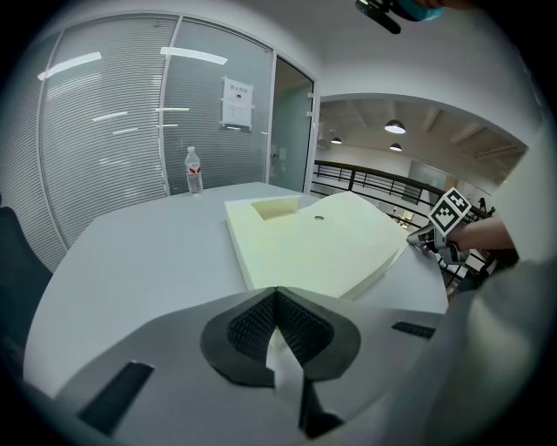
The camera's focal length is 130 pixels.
Does the camera see pixel 318,106 from a shorter distance than pixel 181,169? Yes or no? No.
Say which is nearer to the lens: pixel 211,119 or pixel 333,111. Pixel 211,119.
how far pixel 282,125 from pixel 333,111
No need to be exact. 3.12 metres.
